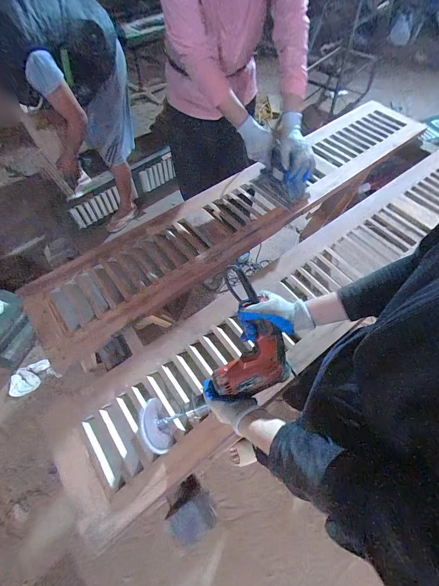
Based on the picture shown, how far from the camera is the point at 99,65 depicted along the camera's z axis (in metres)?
1.128

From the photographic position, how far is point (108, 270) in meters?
0.766

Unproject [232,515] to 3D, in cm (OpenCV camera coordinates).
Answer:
(5.4, 89.2, 103.5)

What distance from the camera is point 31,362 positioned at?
54.15 inches

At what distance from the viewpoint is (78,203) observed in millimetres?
1670

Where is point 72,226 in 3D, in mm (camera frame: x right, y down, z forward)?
(-1044, -469, 1830)

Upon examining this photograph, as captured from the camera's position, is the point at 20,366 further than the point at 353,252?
Yes

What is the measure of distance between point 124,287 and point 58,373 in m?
0.265

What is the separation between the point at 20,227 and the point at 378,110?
221.9 cm

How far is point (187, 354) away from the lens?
2.085ft

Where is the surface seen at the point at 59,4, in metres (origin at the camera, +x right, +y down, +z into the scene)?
(-0.647, -1.166, 1.043)

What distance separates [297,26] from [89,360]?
3.557ft

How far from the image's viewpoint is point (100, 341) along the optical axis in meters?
0.654

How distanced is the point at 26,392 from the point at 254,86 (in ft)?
5.716

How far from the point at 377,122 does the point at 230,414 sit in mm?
1309

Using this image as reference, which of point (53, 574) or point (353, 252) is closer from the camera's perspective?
point (353, 252)

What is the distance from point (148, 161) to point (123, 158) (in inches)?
8.36

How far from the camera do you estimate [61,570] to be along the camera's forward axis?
95.8 centimetres

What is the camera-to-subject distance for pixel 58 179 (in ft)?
5.933

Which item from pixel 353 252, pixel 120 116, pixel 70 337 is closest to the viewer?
pixel 70 337

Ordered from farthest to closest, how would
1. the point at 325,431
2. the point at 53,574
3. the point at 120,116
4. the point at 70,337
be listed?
the point at 120,116 > the point at 53,574 > the point at 70,337 > the point at 325,431

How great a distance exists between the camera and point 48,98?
3.647 feet

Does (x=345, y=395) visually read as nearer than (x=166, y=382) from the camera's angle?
Yes
